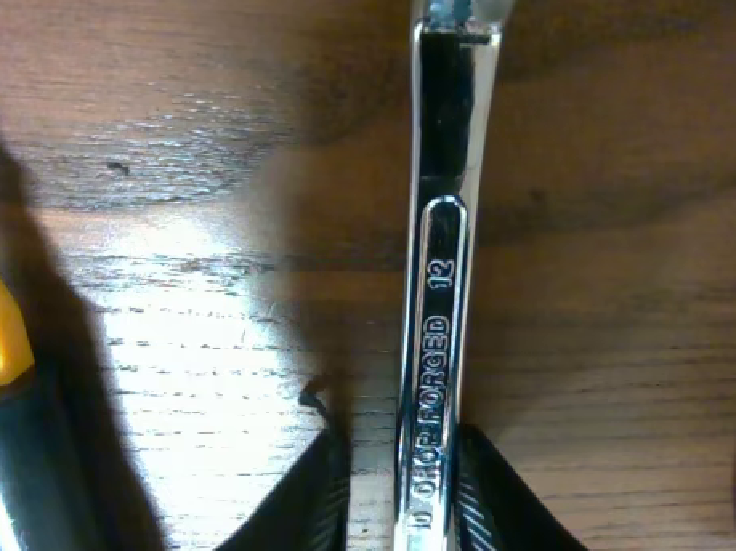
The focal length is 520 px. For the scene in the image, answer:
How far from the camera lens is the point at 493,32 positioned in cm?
6.7

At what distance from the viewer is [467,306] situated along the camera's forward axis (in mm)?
84

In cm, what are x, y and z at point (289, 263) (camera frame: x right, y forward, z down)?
(-1.2, 8.3, -0.2)

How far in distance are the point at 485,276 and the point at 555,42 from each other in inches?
1.39

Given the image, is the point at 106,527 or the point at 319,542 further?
the point at 106,527

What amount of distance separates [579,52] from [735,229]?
39 mm

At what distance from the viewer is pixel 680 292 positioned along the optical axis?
0.083 metres

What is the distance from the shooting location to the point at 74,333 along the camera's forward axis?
0.089 meters

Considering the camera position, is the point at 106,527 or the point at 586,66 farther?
the point at 106,527

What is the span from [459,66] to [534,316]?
1.65 inches

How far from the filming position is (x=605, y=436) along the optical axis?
0.095 m

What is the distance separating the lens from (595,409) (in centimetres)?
9.3

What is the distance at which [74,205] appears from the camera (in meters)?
0.080

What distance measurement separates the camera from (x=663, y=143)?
0.243ft

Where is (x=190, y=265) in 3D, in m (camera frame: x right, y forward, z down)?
(-0.028, 0.083, -0.002)

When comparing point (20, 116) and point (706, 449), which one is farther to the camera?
point (706, 449)

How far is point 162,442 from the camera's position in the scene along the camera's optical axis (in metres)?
0.097

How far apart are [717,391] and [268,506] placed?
0.081 meters

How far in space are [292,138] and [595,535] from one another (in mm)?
99

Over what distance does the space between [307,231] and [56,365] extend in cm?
4.7

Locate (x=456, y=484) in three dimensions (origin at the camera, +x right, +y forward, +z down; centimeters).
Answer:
(1.5, 8.9, 3.6)
